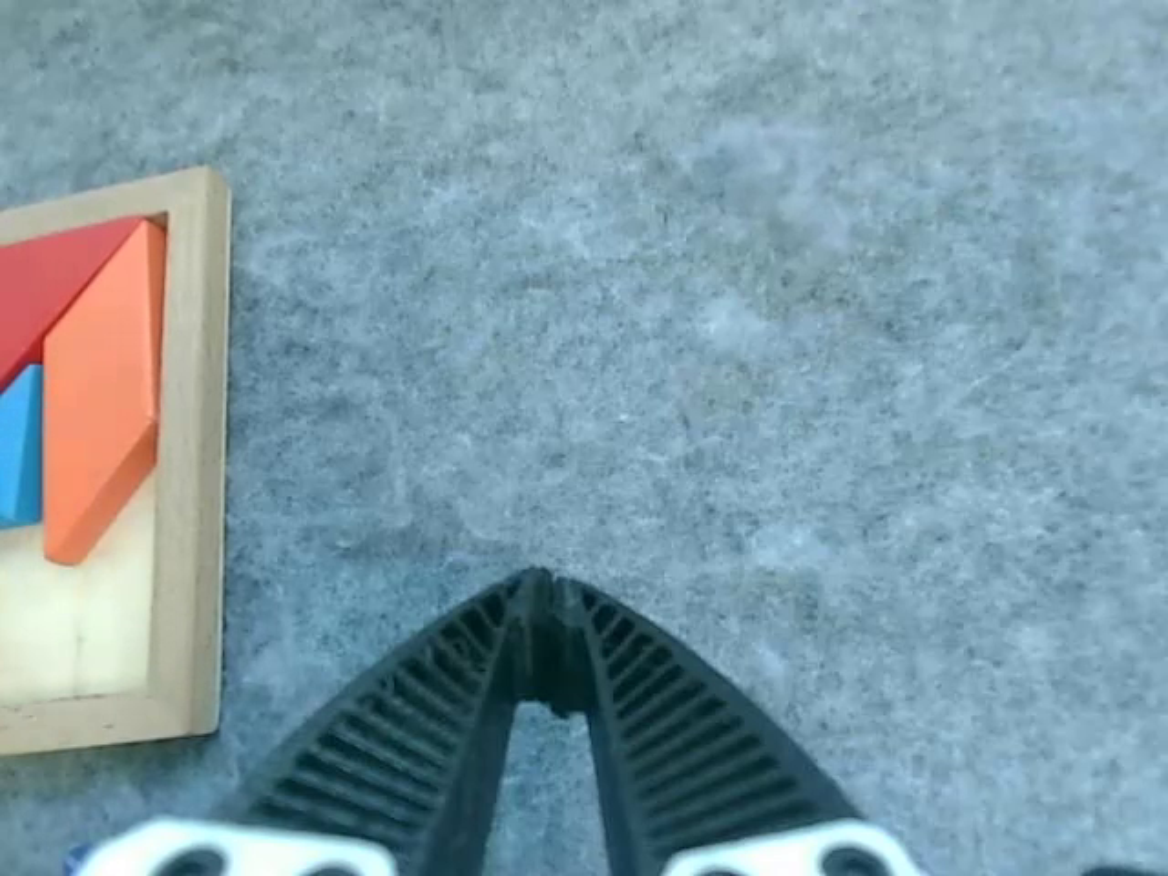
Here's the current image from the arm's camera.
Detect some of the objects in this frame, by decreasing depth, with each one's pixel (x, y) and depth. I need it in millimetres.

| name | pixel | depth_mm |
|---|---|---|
| red triangle block | [41, 278] | 178 |
| blue block | [22, 400] | 169 |
| orange parallelogram block | [103, 358] | 169 |
| wooden puzzle tray | [112, 546] | 166 |

